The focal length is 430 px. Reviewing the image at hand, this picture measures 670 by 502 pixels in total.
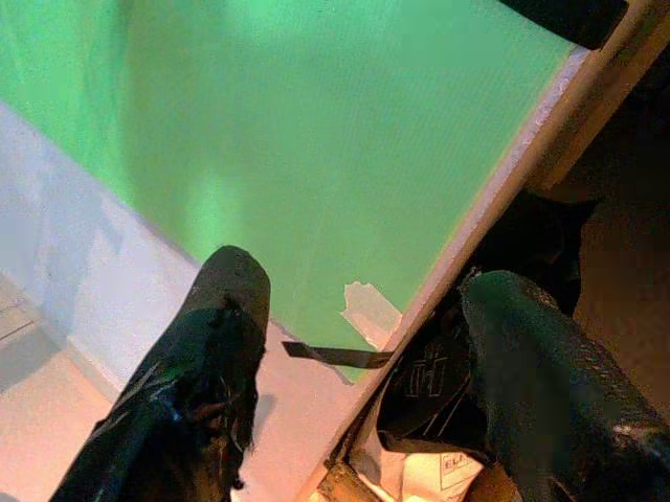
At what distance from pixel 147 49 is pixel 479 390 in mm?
312

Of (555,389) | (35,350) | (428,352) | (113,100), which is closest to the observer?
(555,389)

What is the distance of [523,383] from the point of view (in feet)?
0.245

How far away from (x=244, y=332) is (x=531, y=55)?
16.7 centimetres

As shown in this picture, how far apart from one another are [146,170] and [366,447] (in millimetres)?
462

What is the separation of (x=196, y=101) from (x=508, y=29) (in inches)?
8.06

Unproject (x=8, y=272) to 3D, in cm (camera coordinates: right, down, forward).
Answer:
(-65.1, 4.8, 84.3)

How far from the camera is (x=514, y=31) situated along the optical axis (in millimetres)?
172

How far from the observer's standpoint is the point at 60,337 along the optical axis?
84.1cm

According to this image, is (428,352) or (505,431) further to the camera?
(428,352)

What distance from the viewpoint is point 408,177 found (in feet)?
0.747

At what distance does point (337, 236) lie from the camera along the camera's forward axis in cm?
27.4

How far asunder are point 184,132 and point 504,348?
0.291 metres

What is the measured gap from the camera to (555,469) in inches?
2.55

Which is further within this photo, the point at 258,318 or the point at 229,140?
the point at 229,140

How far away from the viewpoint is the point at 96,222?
479 mm

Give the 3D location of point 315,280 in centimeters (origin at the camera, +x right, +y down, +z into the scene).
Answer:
(-1.4, 2.3, 30.4)

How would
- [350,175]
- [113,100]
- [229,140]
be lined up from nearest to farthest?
1. [350,175]
2. [229,140]
3. [113,100]

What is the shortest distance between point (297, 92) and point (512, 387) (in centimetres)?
20.7

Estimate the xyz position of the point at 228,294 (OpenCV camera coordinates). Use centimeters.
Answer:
(-2.0, 0.9, 8.0)

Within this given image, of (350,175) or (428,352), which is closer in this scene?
(350,175)

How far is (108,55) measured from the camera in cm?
32.4

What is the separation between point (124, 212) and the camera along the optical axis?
0.428 m
